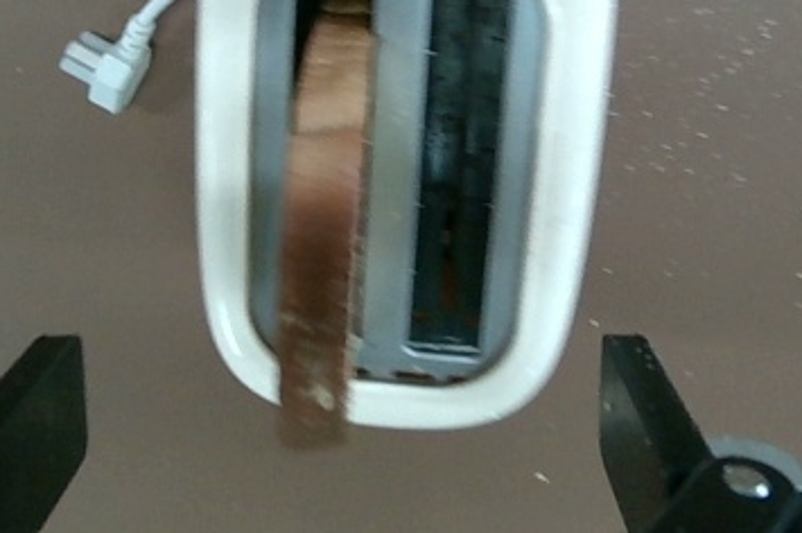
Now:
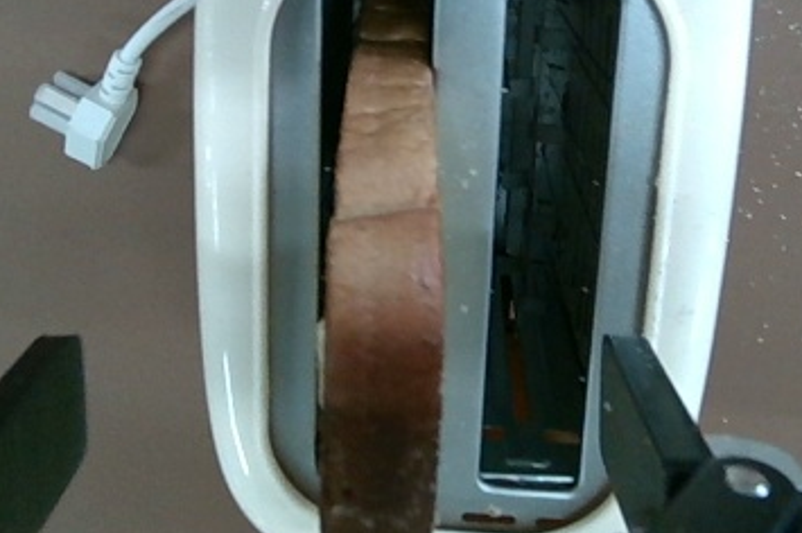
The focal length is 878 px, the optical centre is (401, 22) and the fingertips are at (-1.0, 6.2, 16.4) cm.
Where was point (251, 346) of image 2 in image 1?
[236, 238]
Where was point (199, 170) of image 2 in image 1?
[199, 107]
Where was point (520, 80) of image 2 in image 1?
[459, 46]
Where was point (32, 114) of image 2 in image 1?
[62, 66]
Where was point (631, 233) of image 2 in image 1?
[518, 161]
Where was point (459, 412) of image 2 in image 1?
[387, 290]
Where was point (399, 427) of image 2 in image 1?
[326, 262]
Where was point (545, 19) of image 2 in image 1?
[485, 0]
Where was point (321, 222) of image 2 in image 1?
[288, 142]
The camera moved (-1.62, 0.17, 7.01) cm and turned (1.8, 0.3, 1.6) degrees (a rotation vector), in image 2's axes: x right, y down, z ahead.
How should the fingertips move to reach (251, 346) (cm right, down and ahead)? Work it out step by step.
Match in image 1: (236, 238)
Lens distortion: small
Corrected for the turn = (236, 238) rotated by (-1.8, -0.3, -1.6) degrees = (236, 272)
Parallax in y = 272 − 346 = -74 px
Pixels from centre = 272 − 22 = 250 px
Depth = (focal length × move down − pixels from centre × move ahead) ÷ parallax = (878 × 0.17 − 250 × 7.01) ÷ (-74) = (149.26 − 1752.5) ÷ (-74) = -1603.24 ÷ (-74) = 21.7 cm
Right of the camera = (x − centre x) × depth ÷ focal length = (251 − 401) × 21.7 ÷ 878 = -3.7 cm
Down from the camera = (y − centre y) × depth ÷ focal length = (346 − 22) × 21.7 ÷ 878 = 8.0 cm
From the fingertips = (right, down, depth) − fingertips = (-3.7, 8.0, 21.7) − (-1.0, 6.2, 16.4) = (-2.7, 1.8, 5.3) cm
Would the fingertips close on that exact spot? no
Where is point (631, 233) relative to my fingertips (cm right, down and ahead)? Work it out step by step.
Match in image 1: (518, 161)
Lens distortion: small
Corrected for the turn = (518, 161) rotated by (-1.8, -0.3, -1.6) degrees = (518, 186)
Parallax in x = 518 − 631 = -113 px
Pixels from centre = 518 − 401 = 117 px
Depth = (focal length × move right − pixels from centre × move ahead) ÷ parallax = (878 × (-1.62) − 117 × 7.01) ÷ (-113) = (-1422.36 − 820.17) ÷ (-113) = -2242.53 ÷ (-113) = 19.8 cm
Right of the camera = (x − centre x) × depth ÷ focal length = (631 − 401) × 19.8 ÷ 878 = 5.2 cm
Down from the camera = (y − centre y) × depth ÷ focal length = (233 − 22) × 19.8 ÷ 878 = 4.8 cm
From the fingertips = (right, down, depth) − fingertips = (5.2, 4.8, 19.8) − (-1.0, 6.2, 16.4) = (6.2, -1.4, 3.4) cm
Would the fingertips close on that exact spot? no
